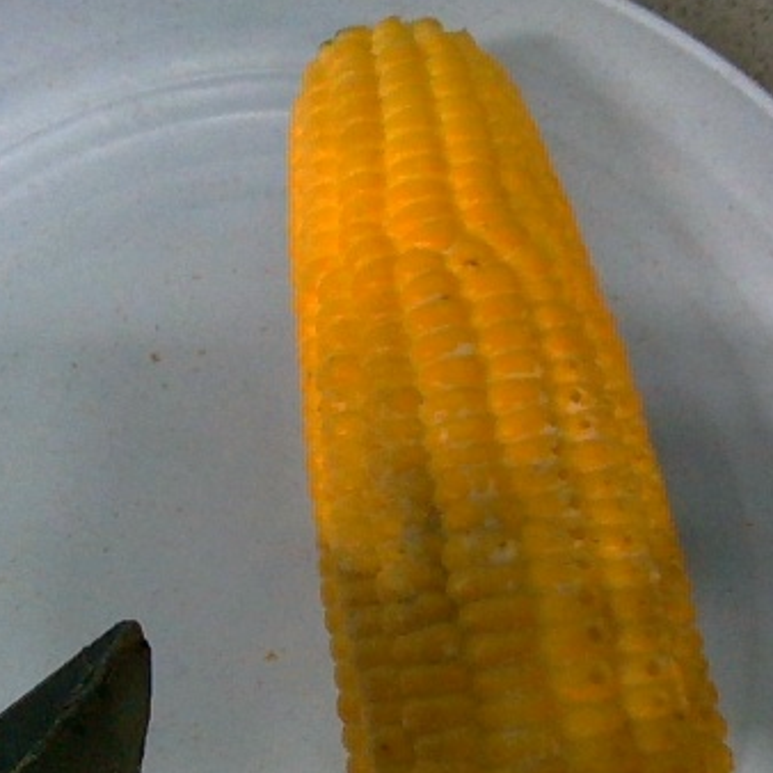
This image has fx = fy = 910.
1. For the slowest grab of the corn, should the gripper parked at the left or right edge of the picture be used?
left
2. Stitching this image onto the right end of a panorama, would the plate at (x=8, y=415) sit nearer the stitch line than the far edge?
yes
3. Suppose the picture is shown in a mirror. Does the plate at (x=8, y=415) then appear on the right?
yes
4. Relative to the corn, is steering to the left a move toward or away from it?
away from
